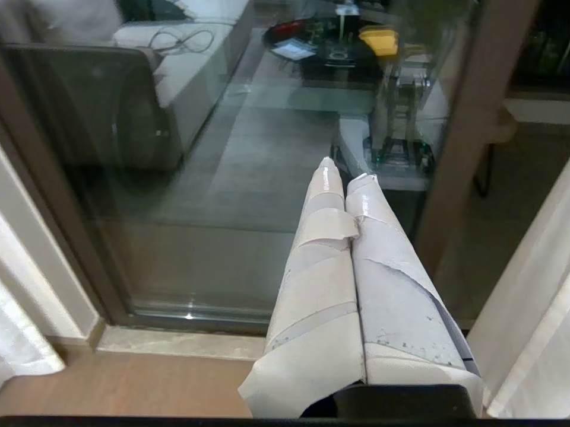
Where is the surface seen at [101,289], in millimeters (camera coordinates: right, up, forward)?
(-563, -236, 1212)

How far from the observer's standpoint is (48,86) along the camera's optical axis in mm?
766

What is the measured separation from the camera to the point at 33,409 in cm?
113.2

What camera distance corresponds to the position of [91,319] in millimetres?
1277

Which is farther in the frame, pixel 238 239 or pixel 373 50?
pixel 238 239

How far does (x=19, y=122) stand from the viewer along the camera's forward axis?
31.89 inches

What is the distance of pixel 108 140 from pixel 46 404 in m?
0.860

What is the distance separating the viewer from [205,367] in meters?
1.240

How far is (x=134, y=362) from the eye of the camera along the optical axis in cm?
127.5

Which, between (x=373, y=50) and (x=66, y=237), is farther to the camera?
(x=66, y=237)

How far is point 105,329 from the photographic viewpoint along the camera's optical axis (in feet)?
4.478

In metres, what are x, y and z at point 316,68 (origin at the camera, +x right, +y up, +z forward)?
(0.057, 0.253, 0.670)

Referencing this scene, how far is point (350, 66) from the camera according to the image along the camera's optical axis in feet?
2.172

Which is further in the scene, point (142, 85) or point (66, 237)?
point (66, 237)

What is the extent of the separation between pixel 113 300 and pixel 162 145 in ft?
2.175

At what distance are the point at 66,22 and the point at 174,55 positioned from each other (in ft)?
0.603

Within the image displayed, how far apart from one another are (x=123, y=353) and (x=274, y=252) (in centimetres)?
68.1

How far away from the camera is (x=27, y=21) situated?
2.229 feet

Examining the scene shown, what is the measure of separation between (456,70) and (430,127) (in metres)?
0.112

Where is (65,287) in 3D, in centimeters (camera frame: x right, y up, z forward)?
(-60.8, -20.6, 109.9)

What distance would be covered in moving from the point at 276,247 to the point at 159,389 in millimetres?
621
